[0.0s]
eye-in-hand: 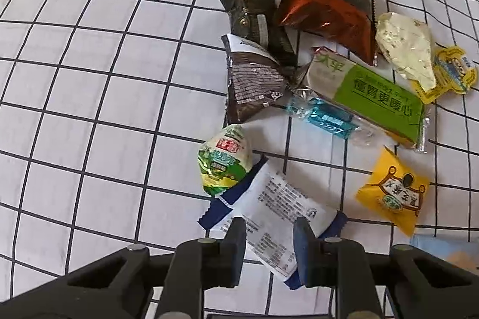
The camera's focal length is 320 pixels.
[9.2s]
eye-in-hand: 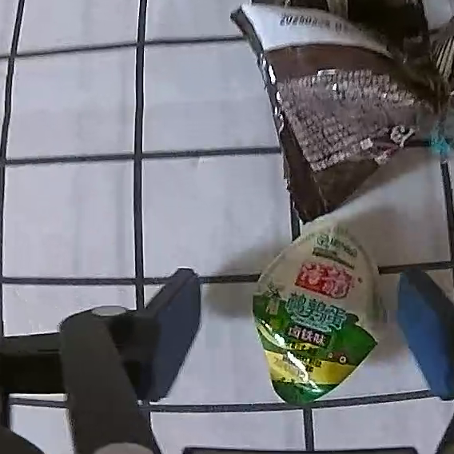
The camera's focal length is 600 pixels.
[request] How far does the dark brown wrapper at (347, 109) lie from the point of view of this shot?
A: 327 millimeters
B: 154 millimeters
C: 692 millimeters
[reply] B
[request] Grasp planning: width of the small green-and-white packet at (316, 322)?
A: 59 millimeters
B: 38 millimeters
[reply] B
